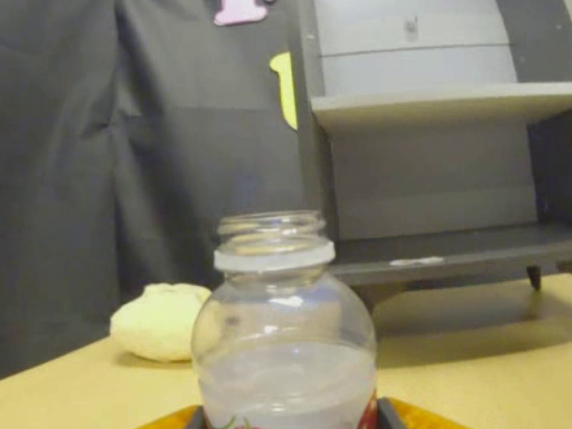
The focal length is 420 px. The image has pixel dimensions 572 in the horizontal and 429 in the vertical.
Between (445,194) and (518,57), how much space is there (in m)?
0.332

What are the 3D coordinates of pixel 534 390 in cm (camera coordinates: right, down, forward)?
(26.1, 21.7, 34.7)

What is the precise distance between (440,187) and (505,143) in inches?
6.16

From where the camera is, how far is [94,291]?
106.5 centimetres

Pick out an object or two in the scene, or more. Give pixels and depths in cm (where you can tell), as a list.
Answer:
- dark cabinet (428, 108): 46.9 cm
- clear bottle (287, 394)

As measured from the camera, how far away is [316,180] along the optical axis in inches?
18.53

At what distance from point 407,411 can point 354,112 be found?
0.414 m

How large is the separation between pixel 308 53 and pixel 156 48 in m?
0.907

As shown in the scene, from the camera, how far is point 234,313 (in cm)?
12.3

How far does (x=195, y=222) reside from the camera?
119.6 centimetres

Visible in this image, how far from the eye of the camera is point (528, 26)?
0.550 m

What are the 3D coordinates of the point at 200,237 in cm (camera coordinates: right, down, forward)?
(-24.9, 7.7, 119.5)

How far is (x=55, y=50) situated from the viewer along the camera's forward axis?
1.016 m

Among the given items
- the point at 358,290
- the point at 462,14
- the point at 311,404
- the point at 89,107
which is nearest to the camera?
the point at 311,404

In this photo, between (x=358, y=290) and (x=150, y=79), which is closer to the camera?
(x=358, y=290)

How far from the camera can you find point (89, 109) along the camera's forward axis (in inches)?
43.73

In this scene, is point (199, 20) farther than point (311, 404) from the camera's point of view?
Yes

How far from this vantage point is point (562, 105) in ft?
1.494
